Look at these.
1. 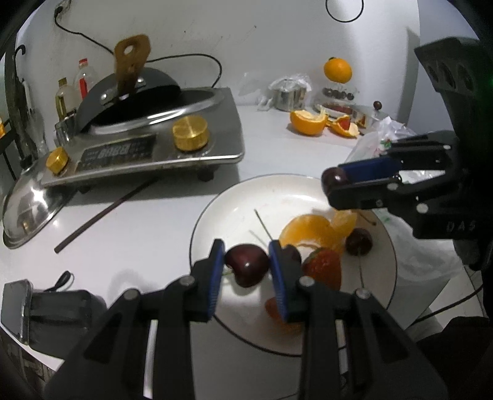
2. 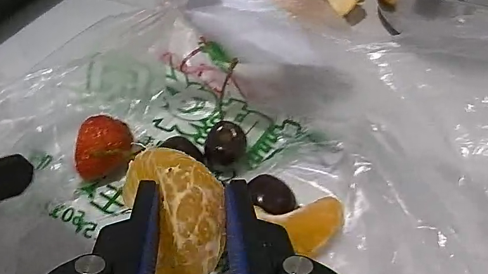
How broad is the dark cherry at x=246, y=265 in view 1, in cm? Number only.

2.3

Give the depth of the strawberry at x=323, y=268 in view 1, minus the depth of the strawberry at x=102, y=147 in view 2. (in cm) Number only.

-9.6

